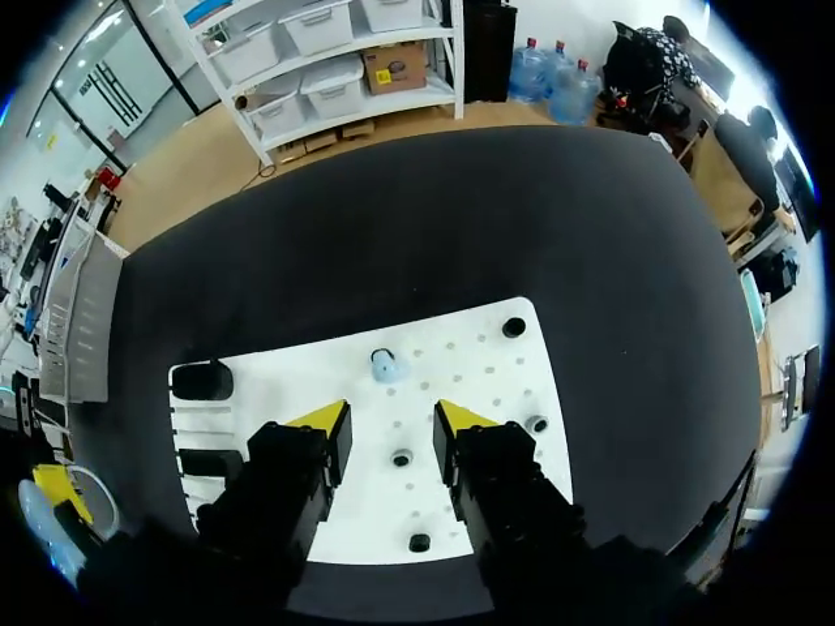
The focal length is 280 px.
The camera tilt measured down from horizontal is 72°.
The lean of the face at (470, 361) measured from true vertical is 90°.
